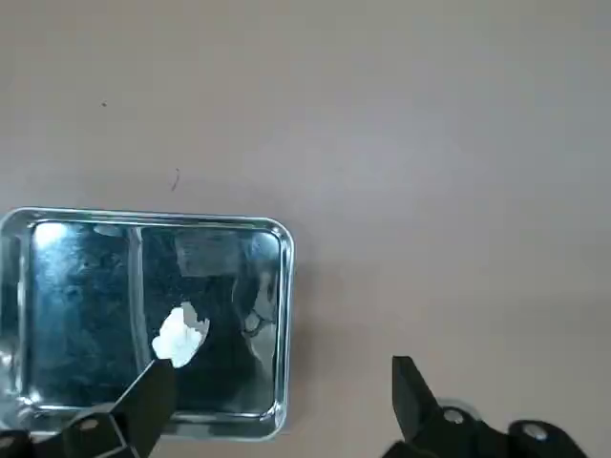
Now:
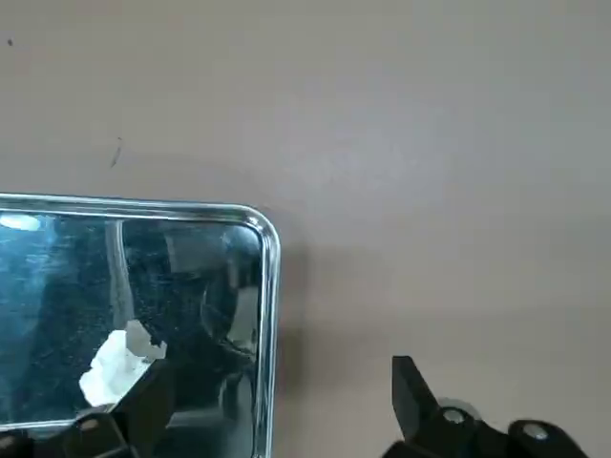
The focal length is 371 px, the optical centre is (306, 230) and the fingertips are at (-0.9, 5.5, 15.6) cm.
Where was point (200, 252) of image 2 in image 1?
[236, 252]
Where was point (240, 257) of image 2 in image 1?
[264, 257]
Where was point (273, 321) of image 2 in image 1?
[289, 311]
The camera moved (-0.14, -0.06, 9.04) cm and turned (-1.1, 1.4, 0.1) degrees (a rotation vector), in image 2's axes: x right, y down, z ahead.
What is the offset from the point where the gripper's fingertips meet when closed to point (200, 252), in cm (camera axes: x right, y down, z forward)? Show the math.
Same point in image 1: (236, 252)
Lens distortion: small
Corrected for the turn = (236, 252) rotated by (1.1, -1.4, -0.1) degrees = (227, 245)
Parallax in x = 227 - 200 = 27 px
Pixels from centre = 227 - 306 = -79 px
Depth = (focal length * move right - pixels from centre * move ahead) / parallax = (371 * (-0.14) - (-79) * 9.04) / 27 = (-51.94 - (-714.16)) / 27 = 662.22 / 27 = 24.5 cm
Right of the camera = (x - centre x) * depth / focal length = (200 - 306) * 24.5 / 371 = -7.0 cm
Down from the camera = (y - centre y) * depth / focal length = (252 - 230) * 24.5 / 371 = 1.5 cm
Offset = (right, down, depth) - fingertips = (-7.0, 1.5, 24.5) - (-0.9, 5.5, 15.6) = (-6.1, -4.0, 8.9) cm
Would closing now pinch that exact spot? no
